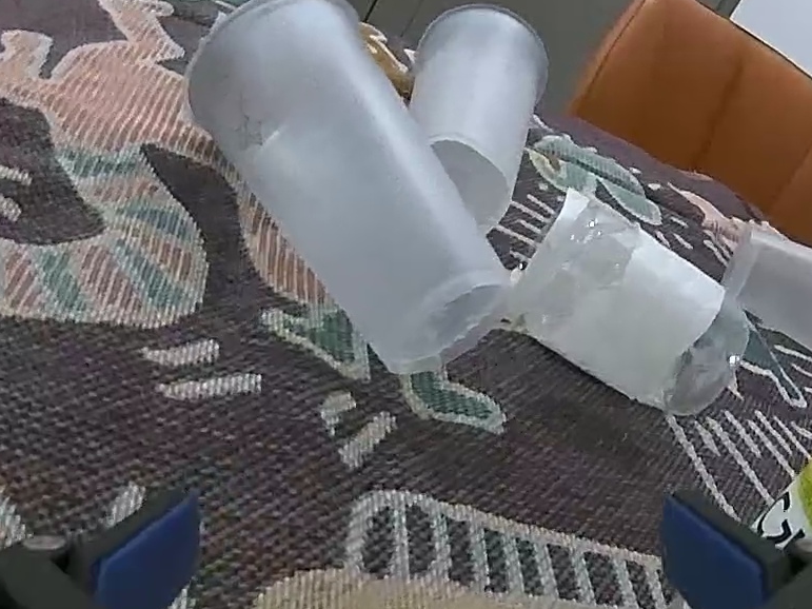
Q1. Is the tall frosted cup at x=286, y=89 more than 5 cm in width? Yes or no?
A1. Yes.

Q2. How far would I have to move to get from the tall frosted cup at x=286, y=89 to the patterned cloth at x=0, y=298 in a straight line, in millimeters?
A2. 131

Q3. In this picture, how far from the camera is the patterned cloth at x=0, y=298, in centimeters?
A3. 21.6

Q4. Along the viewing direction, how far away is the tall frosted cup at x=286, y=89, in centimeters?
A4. 28.3

